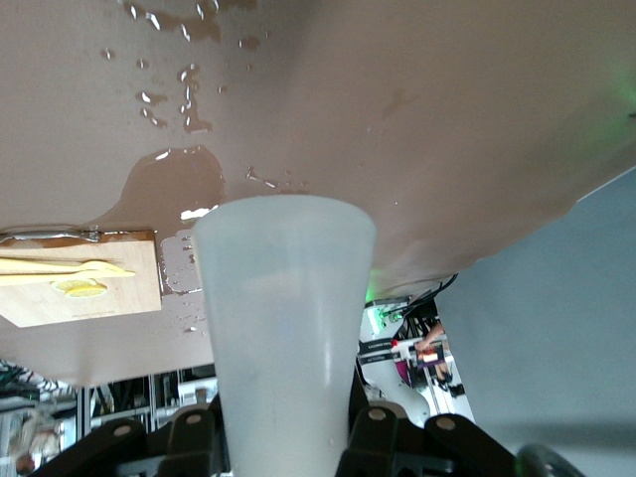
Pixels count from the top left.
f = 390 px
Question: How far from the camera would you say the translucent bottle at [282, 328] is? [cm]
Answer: I'd estimate 12.4 cm.

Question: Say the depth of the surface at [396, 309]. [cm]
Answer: It's 127.5 cm away.

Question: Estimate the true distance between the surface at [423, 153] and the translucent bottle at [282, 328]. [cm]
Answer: Looks like 41.3 cm.

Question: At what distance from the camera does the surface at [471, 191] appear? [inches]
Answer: The camera is 24.6 in from the surface at [471, 191].

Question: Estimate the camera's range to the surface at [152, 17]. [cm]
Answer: It's 25.3 cm away.

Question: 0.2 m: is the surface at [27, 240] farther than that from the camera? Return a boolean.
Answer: true

